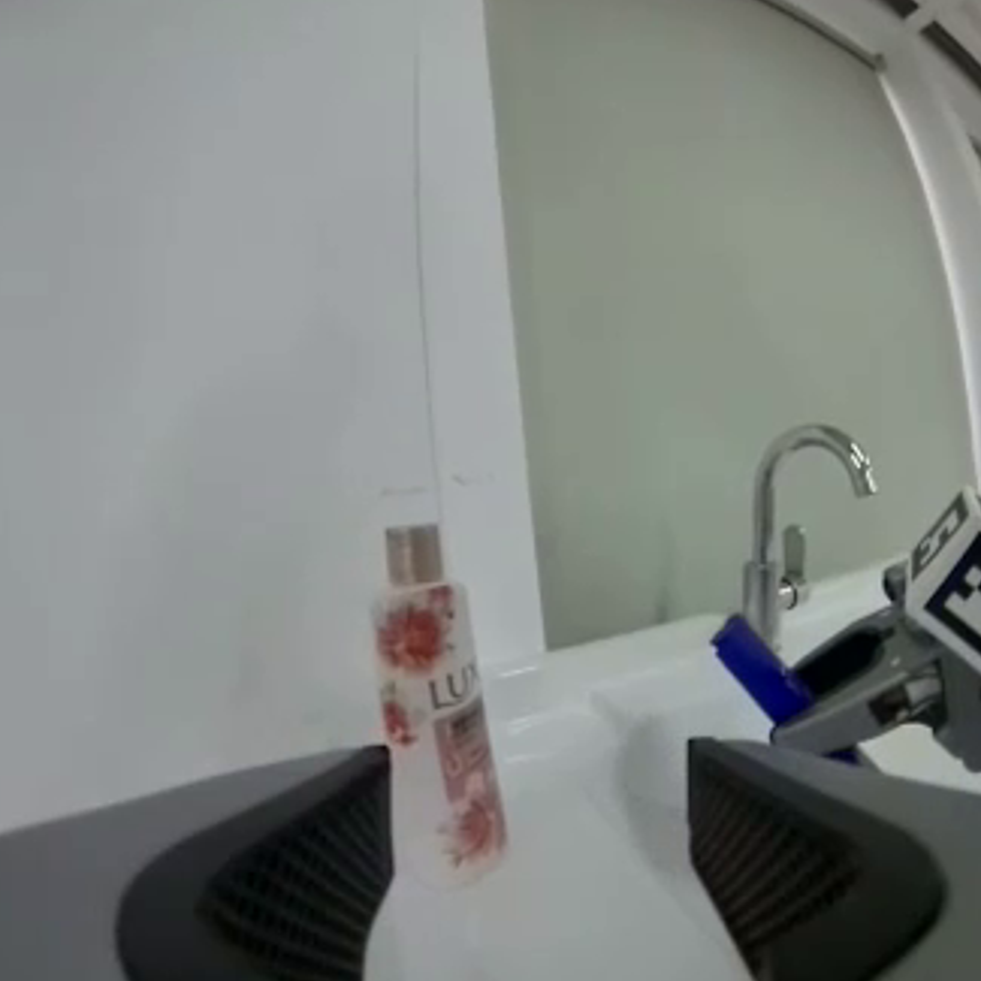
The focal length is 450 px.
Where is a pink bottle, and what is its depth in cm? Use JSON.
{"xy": [436, 713], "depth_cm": 22.4}
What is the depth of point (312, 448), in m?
0.40
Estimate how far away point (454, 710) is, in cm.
23.1
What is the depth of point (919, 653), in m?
0.20
